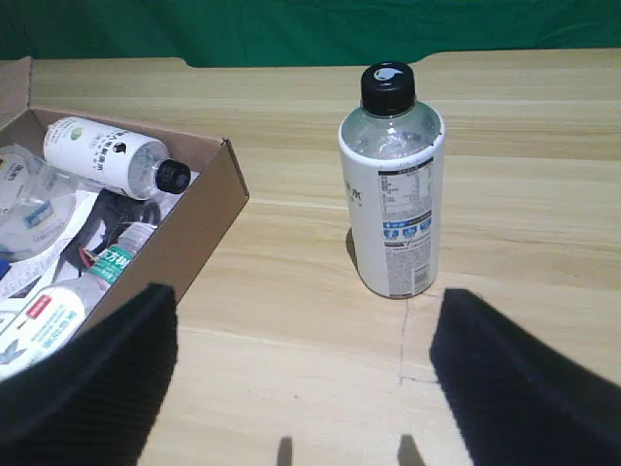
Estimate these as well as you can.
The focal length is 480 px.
camera-to-pixel column 408, row 346 distance: 359 millimeters
range pixel column 408, row 346 to pixel column 448, row 221: 127 millimeters
pixel column 284, row 52 camera distance: 1053 millimeters
further back: pixel column 377, row 241 or pixel column 32, row 282: Pixel column 32, row 282
estimated depth of pixel column 237, row 349: 381 millimeters
